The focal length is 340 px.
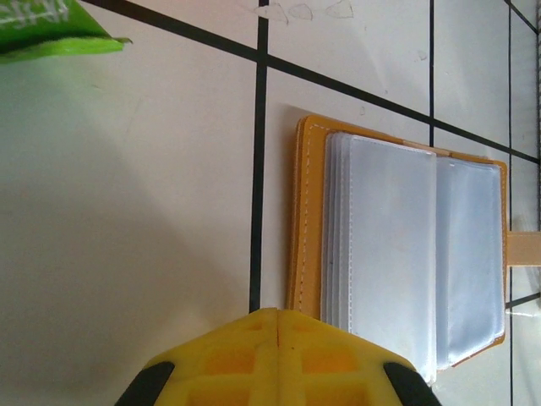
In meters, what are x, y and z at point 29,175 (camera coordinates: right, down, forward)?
(-0.049, -0.006, 0.068)

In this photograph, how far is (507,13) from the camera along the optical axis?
22.0 cm

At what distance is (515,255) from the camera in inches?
7.68

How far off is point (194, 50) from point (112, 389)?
87mm

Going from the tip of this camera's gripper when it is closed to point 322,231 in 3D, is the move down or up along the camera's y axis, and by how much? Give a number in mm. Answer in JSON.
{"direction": "up", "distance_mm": 26}

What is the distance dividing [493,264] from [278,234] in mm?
141

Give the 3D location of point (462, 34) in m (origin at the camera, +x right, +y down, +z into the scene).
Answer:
(0.107, -0.094, 0.182)

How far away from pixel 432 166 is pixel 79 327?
13.4 centimetres

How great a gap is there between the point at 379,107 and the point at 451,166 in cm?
4.7

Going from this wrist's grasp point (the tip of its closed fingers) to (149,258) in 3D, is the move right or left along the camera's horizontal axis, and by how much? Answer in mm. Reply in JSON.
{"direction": "left", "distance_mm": 31}

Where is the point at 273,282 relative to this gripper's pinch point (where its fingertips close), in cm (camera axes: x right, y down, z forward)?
(0.0, -1.0, 1.0)

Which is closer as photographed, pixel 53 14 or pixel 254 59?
pixel 53 14

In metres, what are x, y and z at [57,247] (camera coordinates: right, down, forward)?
(-0.045, 0.009, 0.070)

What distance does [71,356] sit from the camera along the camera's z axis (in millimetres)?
72

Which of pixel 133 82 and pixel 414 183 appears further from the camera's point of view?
pixel 414 183

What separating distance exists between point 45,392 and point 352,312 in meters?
0.08

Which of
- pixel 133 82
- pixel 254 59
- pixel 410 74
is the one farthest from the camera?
pixel 410 74

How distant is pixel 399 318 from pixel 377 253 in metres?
0.03

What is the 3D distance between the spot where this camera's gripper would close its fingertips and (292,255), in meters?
0.02

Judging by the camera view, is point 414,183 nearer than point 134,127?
No

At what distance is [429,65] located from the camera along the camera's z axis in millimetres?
161

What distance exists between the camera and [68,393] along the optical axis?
0.07m

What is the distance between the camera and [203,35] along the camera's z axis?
0.09 m

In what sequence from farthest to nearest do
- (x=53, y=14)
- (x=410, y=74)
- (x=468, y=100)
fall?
(x=468, y=100)
(x=410, y=74)
(x=53, y=14)

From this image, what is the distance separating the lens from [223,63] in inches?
3.72

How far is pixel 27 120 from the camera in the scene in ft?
0.22

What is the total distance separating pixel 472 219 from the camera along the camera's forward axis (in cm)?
16.5
